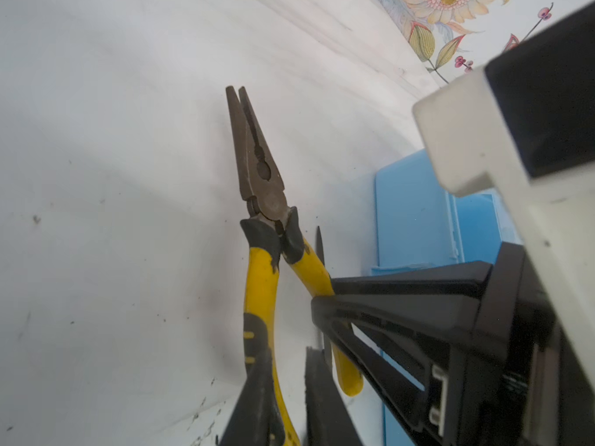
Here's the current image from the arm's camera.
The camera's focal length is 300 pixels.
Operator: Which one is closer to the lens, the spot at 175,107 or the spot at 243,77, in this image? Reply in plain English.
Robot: That would be the spot at 175,107.
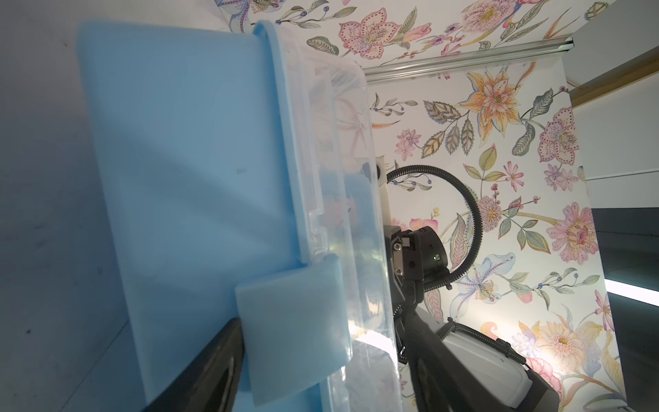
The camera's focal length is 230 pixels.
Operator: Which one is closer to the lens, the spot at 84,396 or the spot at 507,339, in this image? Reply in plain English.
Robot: That would be the spot at 84,396.
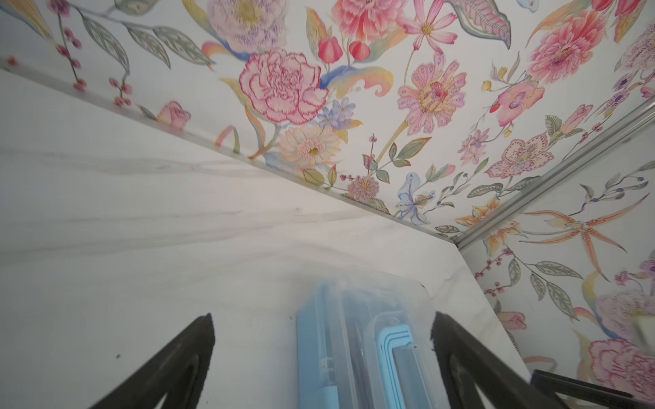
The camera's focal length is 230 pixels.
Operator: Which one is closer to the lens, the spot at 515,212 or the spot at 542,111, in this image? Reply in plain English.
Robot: That would be the spot at 542,111.
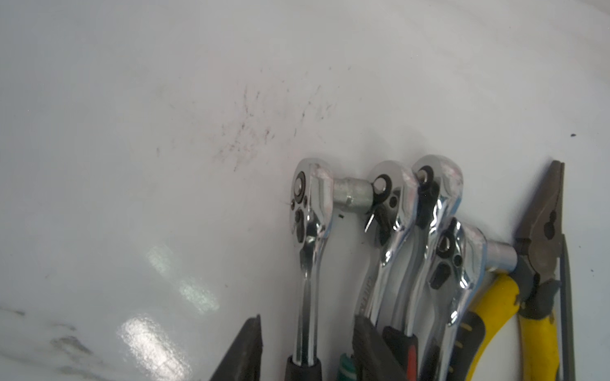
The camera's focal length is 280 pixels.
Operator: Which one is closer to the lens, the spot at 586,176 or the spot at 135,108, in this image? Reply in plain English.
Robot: That would be the spot at 135,108.
